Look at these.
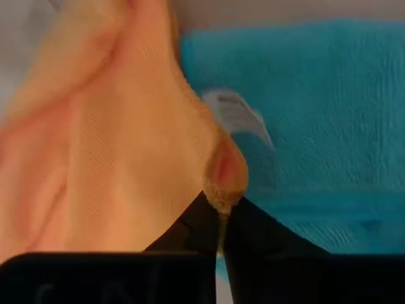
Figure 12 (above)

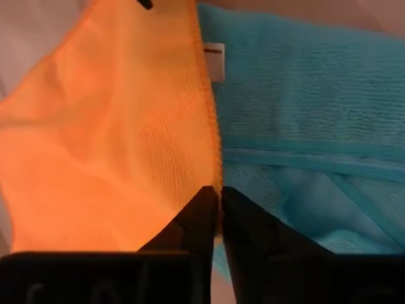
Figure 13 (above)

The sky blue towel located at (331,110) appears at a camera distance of 5.5 inches.
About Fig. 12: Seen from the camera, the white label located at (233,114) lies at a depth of 4.9 inches.
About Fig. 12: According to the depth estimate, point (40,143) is 7.8 inches from the camera.
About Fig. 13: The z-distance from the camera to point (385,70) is 5.0 inches.
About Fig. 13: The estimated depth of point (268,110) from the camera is 6.1 inches.
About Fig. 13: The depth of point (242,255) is 3.1 inches.
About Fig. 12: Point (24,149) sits 8.1 inches from the camera.
